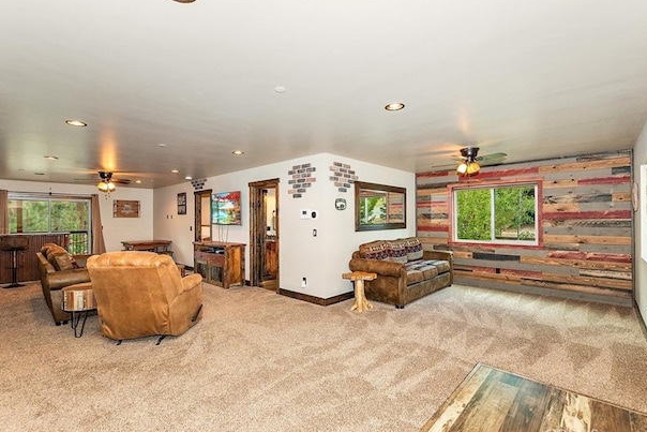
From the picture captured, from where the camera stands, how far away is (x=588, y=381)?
2.60m

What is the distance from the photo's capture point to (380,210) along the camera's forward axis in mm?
6294

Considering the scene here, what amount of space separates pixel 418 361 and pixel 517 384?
56.7 inches

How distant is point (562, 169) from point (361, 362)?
4.75 metres

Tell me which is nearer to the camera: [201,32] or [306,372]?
[201,32]

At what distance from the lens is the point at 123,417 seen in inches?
82.5

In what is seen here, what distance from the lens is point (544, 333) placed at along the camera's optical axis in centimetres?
364

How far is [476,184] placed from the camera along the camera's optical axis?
6.21 meters

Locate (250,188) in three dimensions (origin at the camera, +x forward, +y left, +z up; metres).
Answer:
(6.15, 1.43, 0.55)

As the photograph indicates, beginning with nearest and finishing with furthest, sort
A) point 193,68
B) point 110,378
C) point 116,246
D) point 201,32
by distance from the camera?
point 201,32, point 193,68, point 110,378, point 116,246

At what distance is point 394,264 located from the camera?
15.2 ft

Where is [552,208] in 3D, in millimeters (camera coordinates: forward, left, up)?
(5385, -3809, 129)

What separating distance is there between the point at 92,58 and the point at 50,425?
235 centimetres

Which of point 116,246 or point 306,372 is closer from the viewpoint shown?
point 306,372

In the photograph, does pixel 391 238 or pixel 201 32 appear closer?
pixel 201 32

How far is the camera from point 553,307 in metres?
4.75

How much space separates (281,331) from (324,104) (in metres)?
2.54

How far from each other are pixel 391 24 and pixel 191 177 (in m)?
6.54

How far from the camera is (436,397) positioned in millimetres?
2366

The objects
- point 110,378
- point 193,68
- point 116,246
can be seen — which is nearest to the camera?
point 193,68

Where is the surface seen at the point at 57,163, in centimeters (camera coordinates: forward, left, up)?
(537, 457, 91)

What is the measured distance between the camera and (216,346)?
10.7 feet

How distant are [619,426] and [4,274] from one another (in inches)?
357
